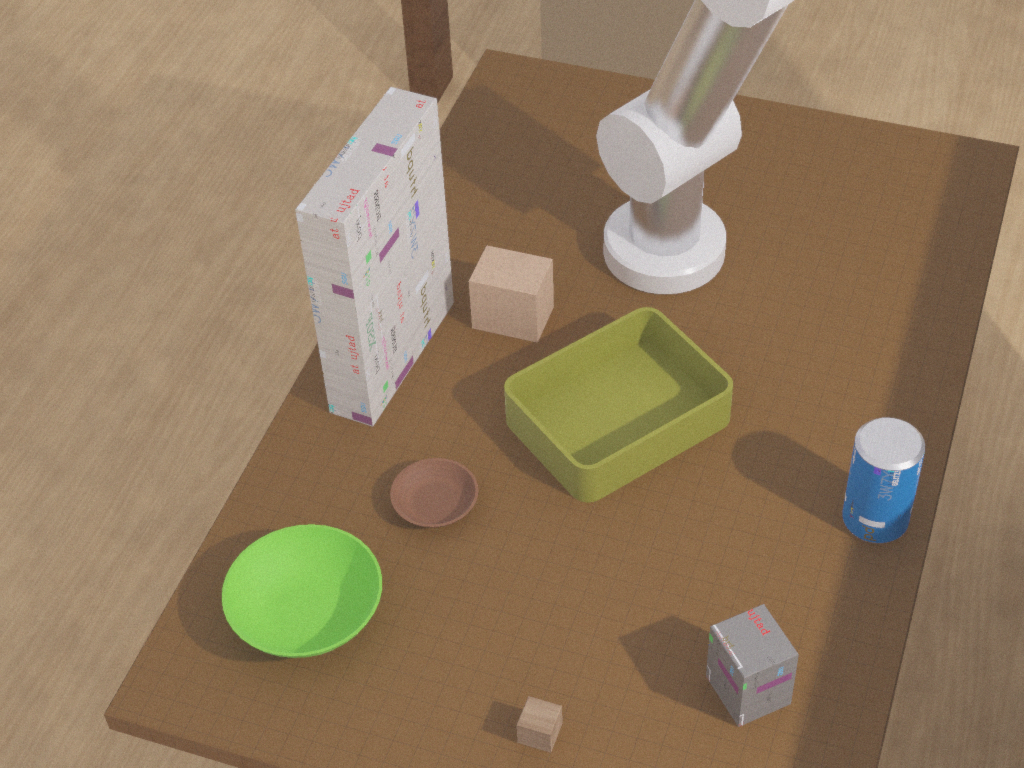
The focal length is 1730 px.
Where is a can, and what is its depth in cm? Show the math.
Pixel: (883, 479)
Opposite edges: (849, 473), (916, 487)
Apparent size = √((916 - 849)² + (487 - 473)²) = 68 px
Actual size ≈ 6.4 cm
Distance = focal length · actual size / apparent size = 1730 · 6.4 / 68 = 162.8 cm
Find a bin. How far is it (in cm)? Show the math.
Pixel: (617, 403)
Opposite edges: (531, 451), (704, 352)
Apparent size = √((704 - 531)² + (451 - 352)²) = 199 px
Actual size ≈ 21.3 cm
Distance = focal length · actual size / apparent size = 1730 · 21.3 / 199 = 185.2 cm
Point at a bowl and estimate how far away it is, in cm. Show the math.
Pixel: (302, 590)
Opposite edges: (222, 591), (381, 591)
Apparent size = 381 - 222 = 159 px
Actual size ≈ 15.3 cm
Distance = focal length · actual size / apparent size = 1730 · 15.3 / 159 = 166.5 cm
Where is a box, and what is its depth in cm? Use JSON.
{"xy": [751, 665], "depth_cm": 153.0}
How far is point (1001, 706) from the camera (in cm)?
229.2
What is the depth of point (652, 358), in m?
1.895
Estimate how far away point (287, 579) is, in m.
1.708
